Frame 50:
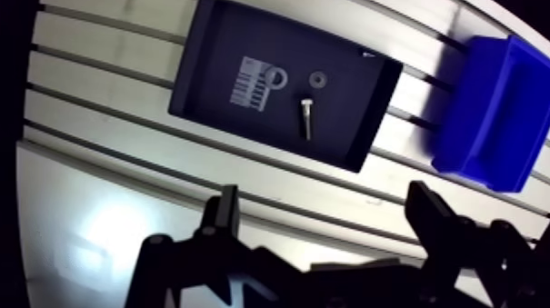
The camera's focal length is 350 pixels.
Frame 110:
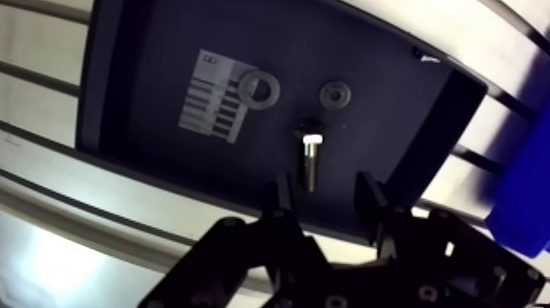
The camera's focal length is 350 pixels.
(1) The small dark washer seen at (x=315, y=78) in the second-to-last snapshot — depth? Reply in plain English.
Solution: The small dark washer seen at (x=315, y=78) in the second-to-last snapshot is at a depth of 351 millimetres.
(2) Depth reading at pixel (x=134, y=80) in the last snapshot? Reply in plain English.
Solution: Pixel (x=134, y=80) in the last snapshot is at a depth of 187 millimetres.
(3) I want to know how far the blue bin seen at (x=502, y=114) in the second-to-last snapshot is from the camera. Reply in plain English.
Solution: Looking through the camera, the blue bin seen at (x=502, y=114) in the second-to-last snapshot is about 371 millimetres away.
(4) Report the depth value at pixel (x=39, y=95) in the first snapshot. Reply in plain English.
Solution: Seen from the camera, pixel (x=39, y=95) in the first snapshot lies at a depth of 356 millimetres.
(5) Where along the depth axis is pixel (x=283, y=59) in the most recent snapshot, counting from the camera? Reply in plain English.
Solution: The image puts pixel (x=283, y=59) in the most recent snapshot at a depth of 184 millimetres.
